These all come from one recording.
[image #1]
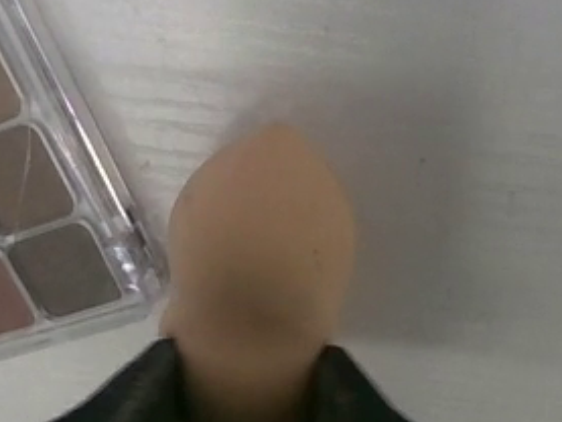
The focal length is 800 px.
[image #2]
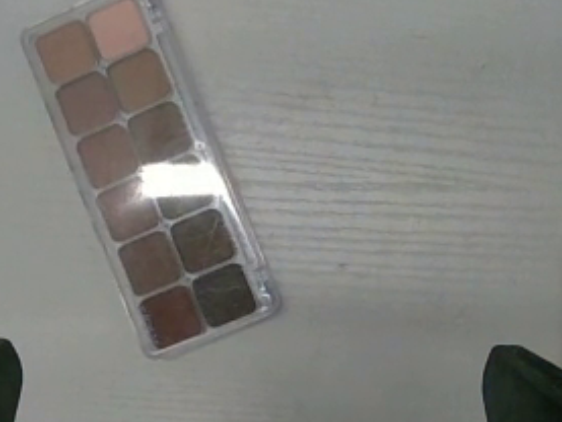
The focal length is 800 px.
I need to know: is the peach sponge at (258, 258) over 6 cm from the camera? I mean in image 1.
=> Yep
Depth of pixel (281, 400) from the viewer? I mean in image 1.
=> I'd estimate 13.0 cm.
